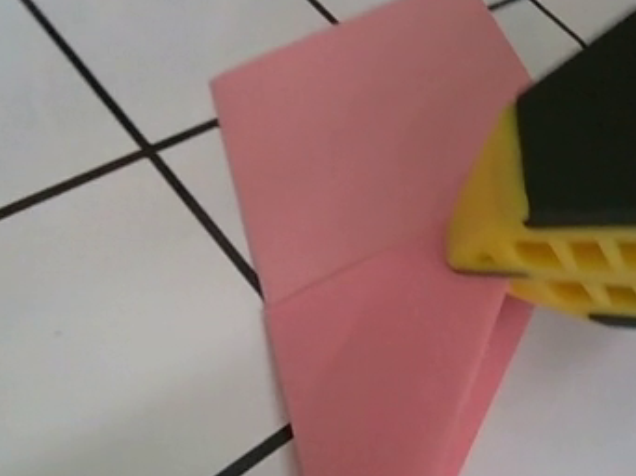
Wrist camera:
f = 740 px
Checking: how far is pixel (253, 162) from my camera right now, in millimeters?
245 mm
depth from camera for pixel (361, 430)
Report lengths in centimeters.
18.9 cm
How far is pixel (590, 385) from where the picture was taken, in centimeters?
22.5 cm
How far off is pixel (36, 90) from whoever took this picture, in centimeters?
24.2 cm
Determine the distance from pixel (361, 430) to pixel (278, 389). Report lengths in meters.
0.027 m
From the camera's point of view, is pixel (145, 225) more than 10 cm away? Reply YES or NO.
YES
